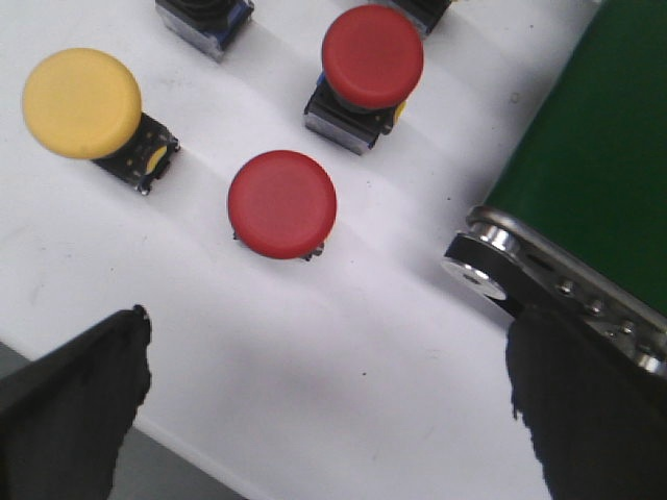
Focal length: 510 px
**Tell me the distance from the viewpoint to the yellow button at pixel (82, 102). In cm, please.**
Roughly 17 cm.

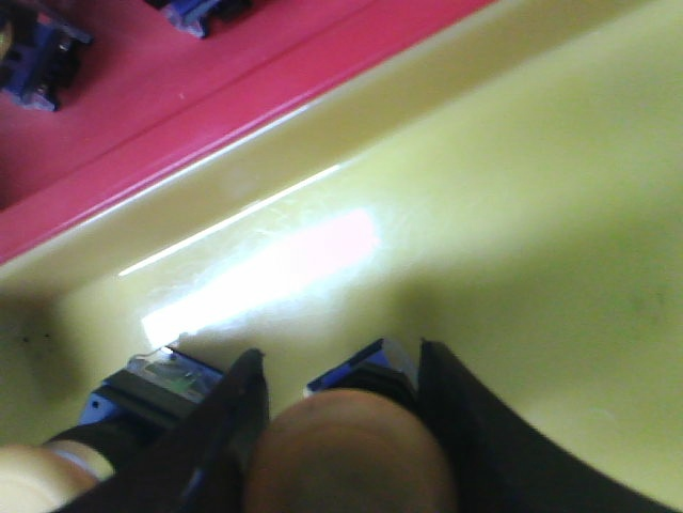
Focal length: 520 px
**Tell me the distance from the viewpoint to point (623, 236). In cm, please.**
Roughly 15 cm.

